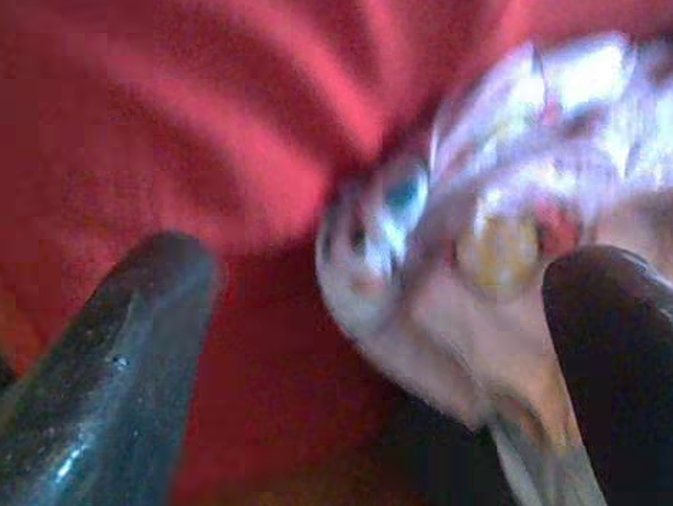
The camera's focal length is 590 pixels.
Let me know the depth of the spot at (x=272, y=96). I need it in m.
0.257 m.
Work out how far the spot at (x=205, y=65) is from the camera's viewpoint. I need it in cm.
21.5 cm.
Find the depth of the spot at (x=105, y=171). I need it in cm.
24.9 cm.
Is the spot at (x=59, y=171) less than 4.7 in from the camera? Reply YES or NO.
NO.
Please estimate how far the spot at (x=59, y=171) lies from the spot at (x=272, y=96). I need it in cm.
9.6 cm.
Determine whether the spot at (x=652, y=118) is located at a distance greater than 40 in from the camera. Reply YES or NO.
NO.
